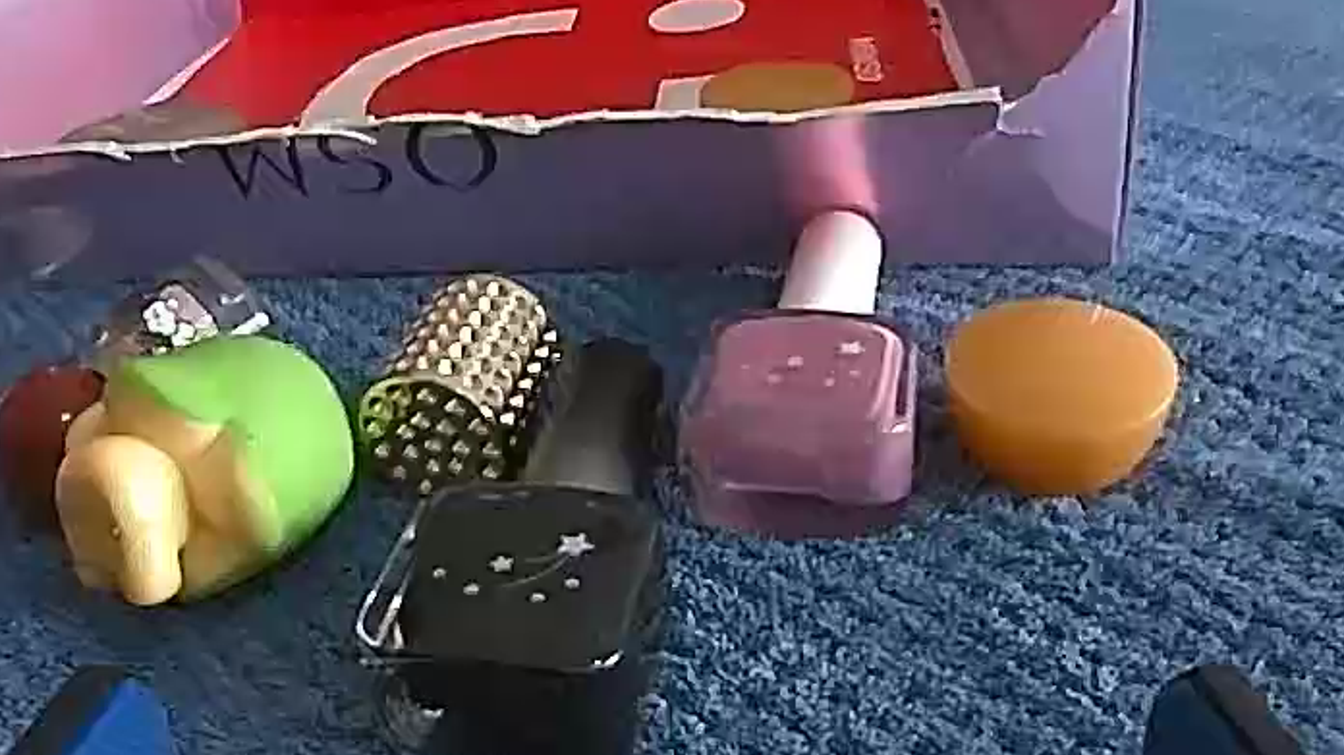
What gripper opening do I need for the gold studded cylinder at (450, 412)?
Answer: Approximately 1.0 inches
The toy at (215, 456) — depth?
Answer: Approximately 6.2 inches
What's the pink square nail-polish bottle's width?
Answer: Approximately 1.3 inches
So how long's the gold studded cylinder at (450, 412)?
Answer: Approximately 1.5 inches
